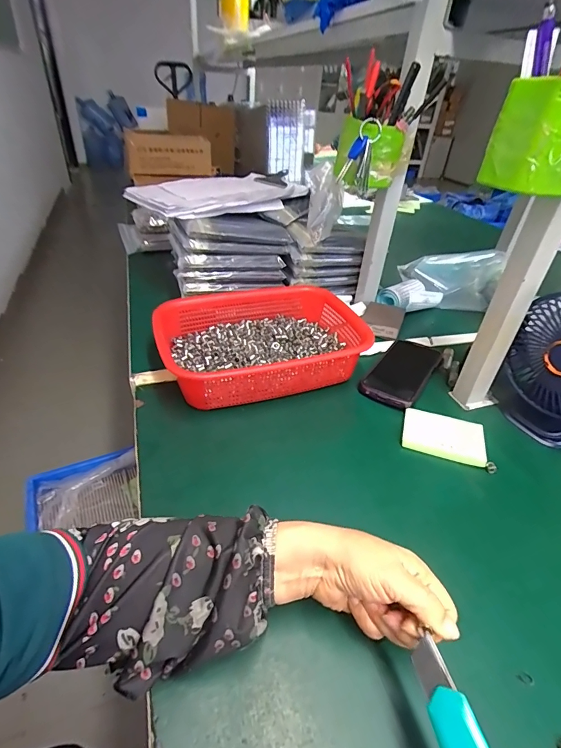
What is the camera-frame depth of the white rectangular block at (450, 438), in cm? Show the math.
Edges: (402, 427), (486, 447)
Physical span across the line of sight ≈ 10.6 cm
Apparent span = √((486 − 402)² + (447 − 427)²) = 86 px
Focal length ≈ 380 px
Distance from the camera = focal length × physical span ÷ apparent span = 380 × 10.6 ÷ 86 = 46.8 cm
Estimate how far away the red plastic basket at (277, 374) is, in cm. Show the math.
Edges: (160, 359), (371, 331)
Physical span across the line of sight ≈ 31.4 cm
Apparent span = √((371 − 160)² + (359 − 331)²) = 213 px
Distance from the camera = focal length × physical span ÷ apparent span = 380 × 31.4 ÷ 213 = 56.0 cm
